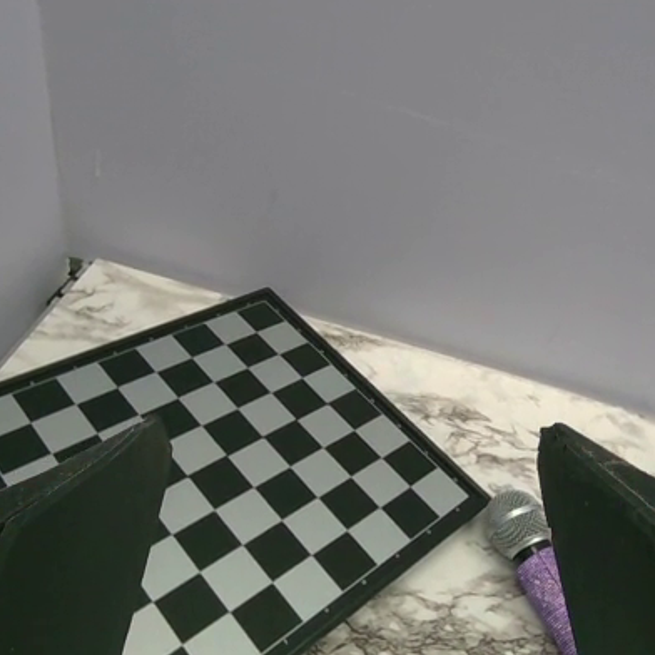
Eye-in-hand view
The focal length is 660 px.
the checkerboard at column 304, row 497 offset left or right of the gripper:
left: 51 millimeters
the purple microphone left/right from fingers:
right: 117 millimeters
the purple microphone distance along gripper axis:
141 millimeters
